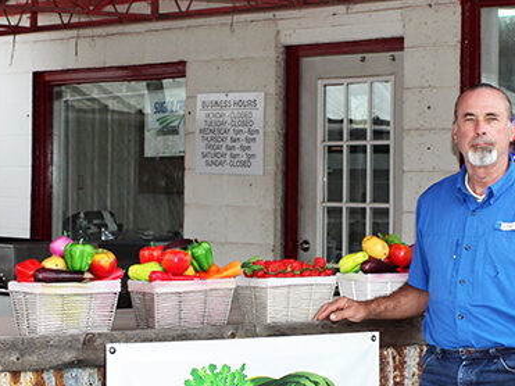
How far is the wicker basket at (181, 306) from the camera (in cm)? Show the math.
Edges: (131, 302), (233, 300)
Real size ≈ 37.4 cm
Apparent size = √((233 - 131)² + (302 - 300)²) = 102 px
Focal length ≈ 1440 px
Depth = focal length × real size / apparent size = 1440 × 37.4 / 102 = 528.0 cm
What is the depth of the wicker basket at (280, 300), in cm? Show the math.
Edges: (236, 297), (334, 295)
Real size ≈ 37.4 cm
Apparent size = √((334 - 236)² + (297 - 295)²) = 98 px
Depth = focal length × real size / apparent size = 1440 × 37.4 / 98 = 549.6 cm
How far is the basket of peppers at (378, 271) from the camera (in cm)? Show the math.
Edges: (337, 265), (410, 265)
Real size ≈ 30.1 cm
Apparent size = 410 - 337 = 73 px
Depth = focal length × real size / apparent size = 1440 × 30.1 / 73 = 593.8 cm
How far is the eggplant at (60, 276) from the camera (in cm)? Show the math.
Edges: (34, 274), (87, 279)
Real size ≈ 18.9 cm
Apparent size = √((87 - 34)² + (279 - 274)²) = 53 px
Depth = focal length × real size / apparent size = 1440 × 18.9 / 53 = 513.5 cm
